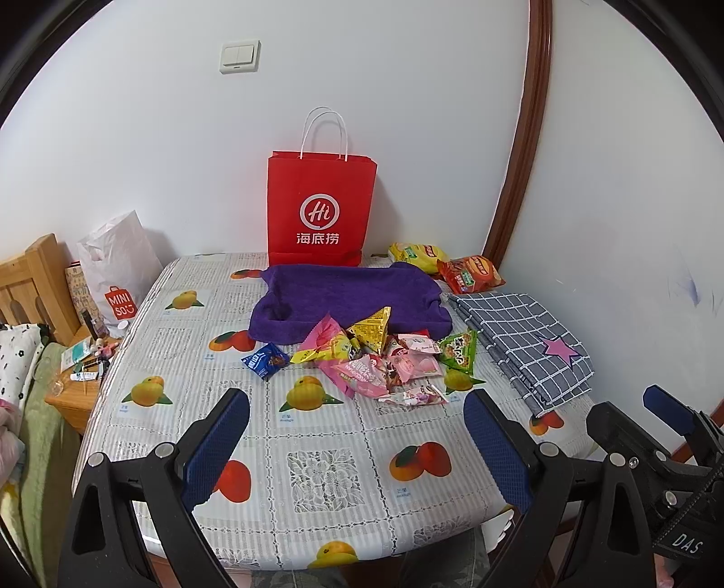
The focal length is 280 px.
Measured in 3D, the distance from the red paper bag at column 319, row 213 to the purple fabric tray at column 344, row 294 is 18.6 cm.
Measured in 3D, the distance from the spot at column 535, row 398 to the spot at column 358, row 259 is 49.9 cm.
Measured in 3D, the distance from the spot at column 319, row 210 to the spot at column 234, row 519 is 56.7 cm.
Measured in 3D, the distance from the spot at column 386, row 509 to the spot at column 439, row 481 is 7.6 cm.
The estimated depth of the red paper bag at column 319, row 213 from the camera is 57.0 cm.
The picture puts the purple fabric tray at column 344, row 294 at a depth of 58.6 cm.
